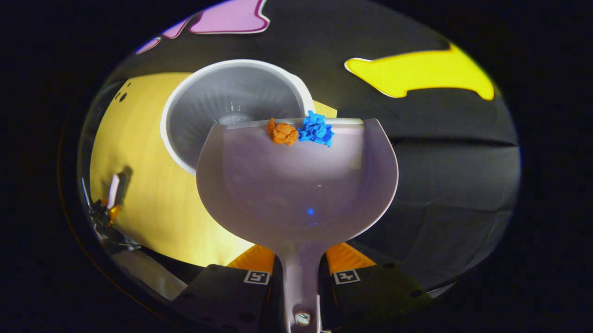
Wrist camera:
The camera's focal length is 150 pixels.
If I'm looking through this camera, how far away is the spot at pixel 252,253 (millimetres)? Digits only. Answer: 92
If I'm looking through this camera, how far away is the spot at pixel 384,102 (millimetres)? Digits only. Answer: 311
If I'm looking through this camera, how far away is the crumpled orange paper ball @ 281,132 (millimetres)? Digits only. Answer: 157
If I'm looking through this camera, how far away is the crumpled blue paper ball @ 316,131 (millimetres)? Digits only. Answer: 155
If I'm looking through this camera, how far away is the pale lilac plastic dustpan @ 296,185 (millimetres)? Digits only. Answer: 159
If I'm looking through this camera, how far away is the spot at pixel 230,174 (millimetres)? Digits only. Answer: 156
